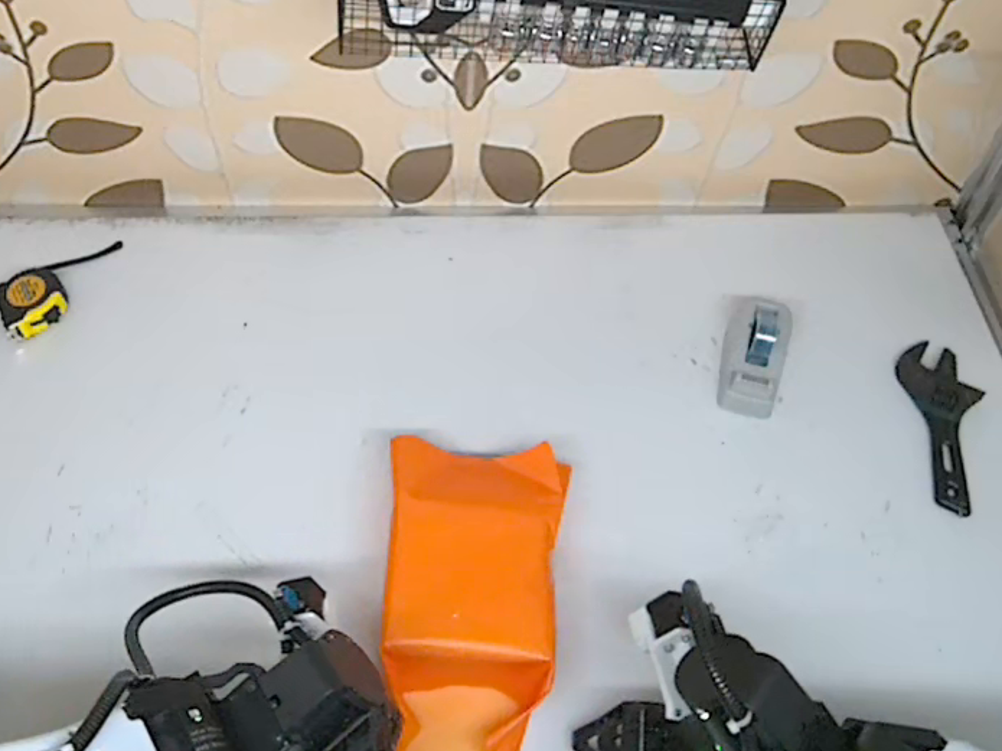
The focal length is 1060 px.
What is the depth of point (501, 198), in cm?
125.9
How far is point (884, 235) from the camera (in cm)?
121.3
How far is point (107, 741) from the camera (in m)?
0.57
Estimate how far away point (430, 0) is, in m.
0.89
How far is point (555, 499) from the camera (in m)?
0.94
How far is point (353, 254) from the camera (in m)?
1.20
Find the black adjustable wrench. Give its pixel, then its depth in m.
(939, 388), 1.058 m
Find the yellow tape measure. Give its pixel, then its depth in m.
(28, 301), 1.104 m
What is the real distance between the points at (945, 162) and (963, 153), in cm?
2.2
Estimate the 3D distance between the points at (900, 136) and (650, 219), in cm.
28.6
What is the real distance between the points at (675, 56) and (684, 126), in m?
0.27
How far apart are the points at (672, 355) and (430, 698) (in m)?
0.44
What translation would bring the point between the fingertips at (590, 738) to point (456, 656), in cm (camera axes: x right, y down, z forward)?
-10.7, -6.6, 0.1
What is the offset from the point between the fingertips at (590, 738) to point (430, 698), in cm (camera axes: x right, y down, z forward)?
-12.7, -2.4, 2.4
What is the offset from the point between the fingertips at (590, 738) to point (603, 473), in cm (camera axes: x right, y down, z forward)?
4.1, -18.9, 15.9
